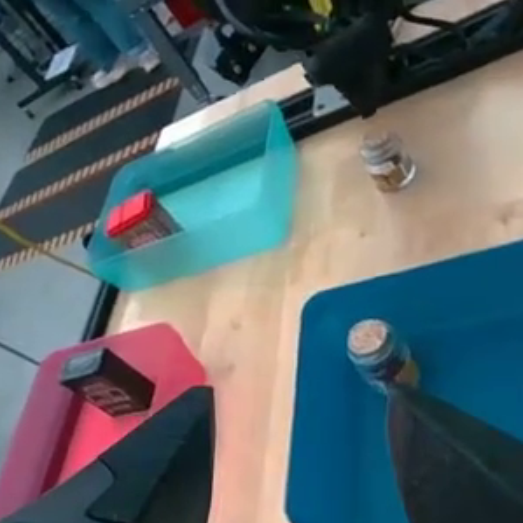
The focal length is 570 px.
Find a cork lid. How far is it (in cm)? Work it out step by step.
Location: (369, 334)
Endpoints: (346, 341), (389, 332)
Apparent span = sqrt((389 - 346)**2 + (341 - 332)**2) = 44 px
Real span ~ 3.1 cm
Depth = focal length * real span / apparent span = 570 * 3.1 / 44 = 40.2 cm
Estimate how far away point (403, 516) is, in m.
0.384
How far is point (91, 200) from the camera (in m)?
3.045
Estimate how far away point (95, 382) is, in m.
0.539
